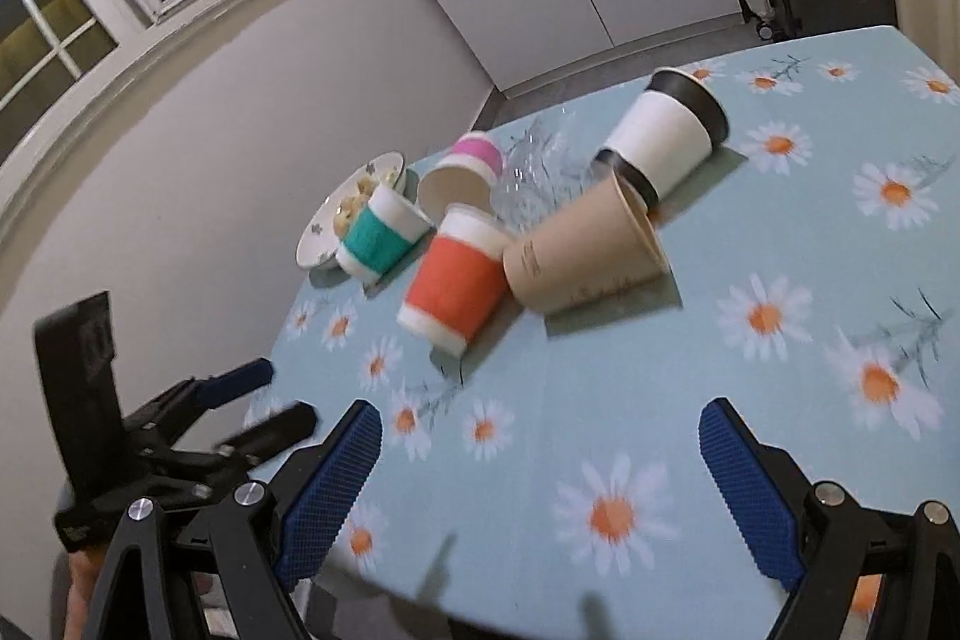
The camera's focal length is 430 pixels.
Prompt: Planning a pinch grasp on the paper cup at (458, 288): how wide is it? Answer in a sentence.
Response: The physical width of the paper cup at (458, 288) comes out to 0.061 metres.

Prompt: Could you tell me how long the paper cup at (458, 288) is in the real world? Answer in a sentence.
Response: Taking its longest dimension, the paper cup at (458, 288) measures about 0.094 metres.

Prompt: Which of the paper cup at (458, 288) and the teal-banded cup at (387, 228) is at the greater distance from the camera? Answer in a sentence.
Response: Ranking the paper cup at (458, 288) and the teal-banded cup at (387, 228) by depth, the farther comes out as the teal-banded cup.

